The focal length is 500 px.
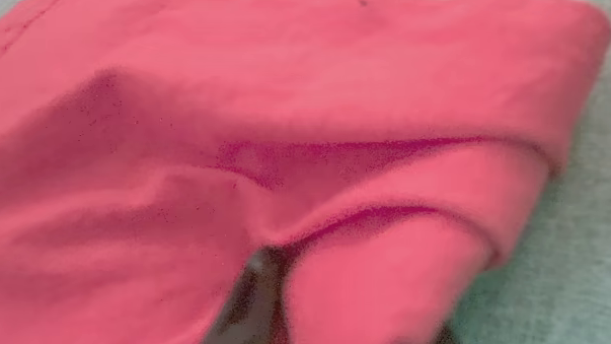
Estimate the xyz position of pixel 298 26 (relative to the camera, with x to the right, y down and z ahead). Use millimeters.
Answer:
(-2, -33, 116)

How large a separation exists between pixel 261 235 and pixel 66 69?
0.213 feet

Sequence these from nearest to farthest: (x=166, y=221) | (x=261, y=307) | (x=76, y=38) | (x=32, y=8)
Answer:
1. (x=261, y=307)
2. (x=166, y=221)
3. (x=76, y=38)
4. (x=32, y=8)

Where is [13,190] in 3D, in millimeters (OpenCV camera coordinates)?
(-65, 4, 112)

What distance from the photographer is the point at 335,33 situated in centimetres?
11.2

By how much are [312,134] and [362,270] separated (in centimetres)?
2.9

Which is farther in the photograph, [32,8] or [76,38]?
[32,8]

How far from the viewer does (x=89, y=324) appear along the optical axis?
0.096 m

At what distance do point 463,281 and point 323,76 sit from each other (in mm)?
50

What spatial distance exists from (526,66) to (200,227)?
0.072 meters

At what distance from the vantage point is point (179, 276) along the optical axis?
101 millimetres

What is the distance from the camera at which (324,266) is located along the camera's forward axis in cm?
8.7

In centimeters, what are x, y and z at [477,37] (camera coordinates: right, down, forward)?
(3.4, -2.6, 10.0)

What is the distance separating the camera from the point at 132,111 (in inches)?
4.48

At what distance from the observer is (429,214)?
8.3cm

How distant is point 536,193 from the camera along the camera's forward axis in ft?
0.298

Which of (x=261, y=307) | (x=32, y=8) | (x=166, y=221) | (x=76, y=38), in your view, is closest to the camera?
(x=261, y=307)

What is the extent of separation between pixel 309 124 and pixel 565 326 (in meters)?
0.058

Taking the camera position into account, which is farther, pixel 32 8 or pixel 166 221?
pixel 32 8

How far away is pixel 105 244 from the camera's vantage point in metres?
0.105

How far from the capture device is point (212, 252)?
4.08 inches

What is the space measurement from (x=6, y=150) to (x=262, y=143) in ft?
0.193

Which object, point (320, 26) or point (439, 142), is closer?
point (439, 142)
